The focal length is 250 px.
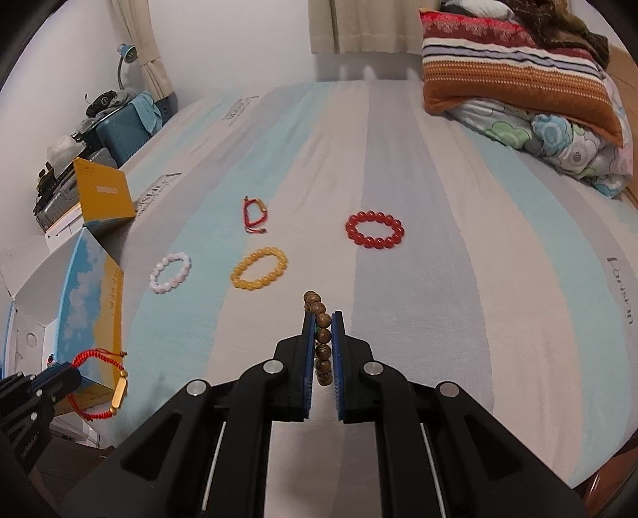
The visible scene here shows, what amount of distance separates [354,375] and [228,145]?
0.720 metres

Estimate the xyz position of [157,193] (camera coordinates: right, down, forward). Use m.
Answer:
(-0.427, -0.170, 0.501)

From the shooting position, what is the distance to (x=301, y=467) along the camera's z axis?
0.158 metres

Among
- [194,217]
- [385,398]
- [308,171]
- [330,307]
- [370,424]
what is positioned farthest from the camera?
[308,171]

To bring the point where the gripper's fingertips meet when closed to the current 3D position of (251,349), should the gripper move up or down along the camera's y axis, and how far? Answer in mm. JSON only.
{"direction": "down", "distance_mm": 56}

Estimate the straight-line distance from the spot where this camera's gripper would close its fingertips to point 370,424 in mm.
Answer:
126

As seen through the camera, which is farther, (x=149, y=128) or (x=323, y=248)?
(x=149, y=128)

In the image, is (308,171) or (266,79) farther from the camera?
(266,79)

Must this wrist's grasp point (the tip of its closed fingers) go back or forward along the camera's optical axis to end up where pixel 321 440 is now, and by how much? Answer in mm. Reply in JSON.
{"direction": "forward", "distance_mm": 45}

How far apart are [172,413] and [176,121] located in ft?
4.113

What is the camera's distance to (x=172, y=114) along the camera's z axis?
104.0 cm

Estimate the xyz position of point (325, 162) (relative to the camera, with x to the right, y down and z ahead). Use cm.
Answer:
(0.0, -19.7, 47.2)

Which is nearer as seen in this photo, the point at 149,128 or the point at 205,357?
the point at 205,357

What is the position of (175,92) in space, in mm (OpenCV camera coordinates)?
(-846, -945, 946)

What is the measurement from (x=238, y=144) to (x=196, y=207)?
0.954 feet

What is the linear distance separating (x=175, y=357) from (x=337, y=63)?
120.2cm

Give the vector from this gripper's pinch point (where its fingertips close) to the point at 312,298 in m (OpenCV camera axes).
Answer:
(-0.009, -0.015, 0.005)

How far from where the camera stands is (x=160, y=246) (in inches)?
14.05

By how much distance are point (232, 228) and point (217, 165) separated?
281 mm

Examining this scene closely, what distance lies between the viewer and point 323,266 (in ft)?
0.966

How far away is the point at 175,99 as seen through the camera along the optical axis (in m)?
0.983

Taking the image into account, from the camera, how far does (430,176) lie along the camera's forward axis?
41.1 centimetres

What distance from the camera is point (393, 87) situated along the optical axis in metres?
0.783

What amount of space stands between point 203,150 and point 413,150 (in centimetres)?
59.7

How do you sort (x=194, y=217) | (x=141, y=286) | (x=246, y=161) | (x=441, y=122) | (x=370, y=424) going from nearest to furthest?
1. (x=370, y=424)
2. (x=141, y=286)
3. (x=194, y=217)
4. (x=246, y=161)
5. (x=441, y=122)

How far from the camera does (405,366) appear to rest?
0.210 metres

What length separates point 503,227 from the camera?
0.309 m
